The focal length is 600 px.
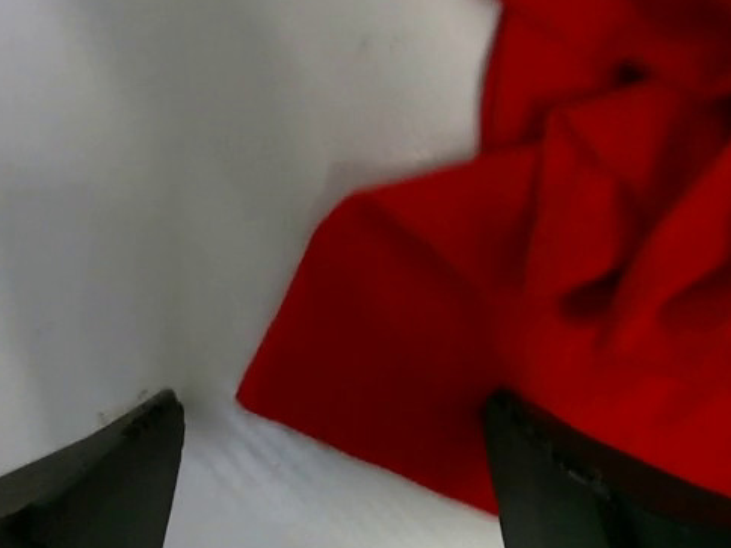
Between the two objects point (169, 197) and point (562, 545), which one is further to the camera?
point (169, 197)

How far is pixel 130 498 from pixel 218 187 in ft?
0.221

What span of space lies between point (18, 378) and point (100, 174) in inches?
2.20

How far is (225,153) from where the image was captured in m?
0.131

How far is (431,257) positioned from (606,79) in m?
0.051

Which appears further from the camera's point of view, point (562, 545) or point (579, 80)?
point (579, 80)

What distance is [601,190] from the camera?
0.410 ft

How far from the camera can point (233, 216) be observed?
134mm

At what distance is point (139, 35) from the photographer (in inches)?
4.88

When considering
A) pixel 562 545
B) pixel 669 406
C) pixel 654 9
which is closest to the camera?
pixel 562 545

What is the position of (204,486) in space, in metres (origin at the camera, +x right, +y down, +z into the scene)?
(-0.042, 0.056, 0.151)

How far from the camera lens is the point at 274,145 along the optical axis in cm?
13.1

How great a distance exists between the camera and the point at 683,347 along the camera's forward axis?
0.127 metres

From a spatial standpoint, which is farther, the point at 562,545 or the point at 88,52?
the point at 88,52

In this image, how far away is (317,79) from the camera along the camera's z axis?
0.128 meters

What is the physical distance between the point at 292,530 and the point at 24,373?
8.0 cm

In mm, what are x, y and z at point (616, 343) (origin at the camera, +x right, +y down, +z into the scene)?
(54, 15, 129)

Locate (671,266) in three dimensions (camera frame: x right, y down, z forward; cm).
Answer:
(6.1, -0.1, 12.2)

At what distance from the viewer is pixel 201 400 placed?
5.71 inches

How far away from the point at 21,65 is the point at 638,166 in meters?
0.130

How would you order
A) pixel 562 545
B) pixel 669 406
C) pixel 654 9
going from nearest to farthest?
pixel 562 545 < pixel 654 9 < pixel 669 406

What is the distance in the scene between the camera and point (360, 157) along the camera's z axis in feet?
0.436
